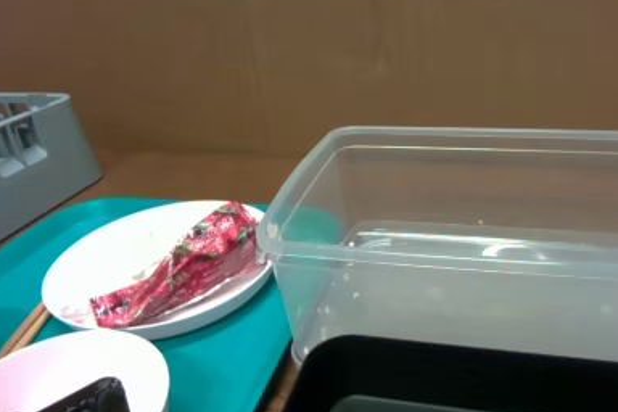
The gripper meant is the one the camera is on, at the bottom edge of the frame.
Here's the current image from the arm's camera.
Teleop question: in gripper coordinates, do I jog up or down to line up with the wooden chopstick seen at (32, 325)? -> Move the gripper down.
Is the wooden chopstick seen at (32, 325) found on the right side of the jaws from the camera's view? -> No.
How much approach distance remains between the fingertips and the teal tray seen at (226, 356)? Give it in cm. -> About 21.4cm.
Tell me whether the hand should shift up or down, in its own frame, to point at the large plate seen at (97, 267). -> You'd move down.
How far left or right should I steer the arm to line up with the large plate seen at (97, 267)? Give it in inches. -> Estimate: 9.5in to the left.
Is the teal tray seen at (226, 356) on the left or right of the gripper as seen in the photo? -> Left, no doubt.
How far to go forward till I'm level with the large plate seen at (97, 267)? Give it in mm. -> That'd be 313mm.
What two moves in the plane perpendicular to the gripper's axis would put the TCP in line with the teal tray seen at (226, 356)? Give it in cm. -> It's 10.5cm to the left and 16.5cm down.
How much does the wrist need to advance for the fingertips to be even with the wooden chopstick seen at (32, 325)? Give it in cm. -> 24.7cm from the fingertips.
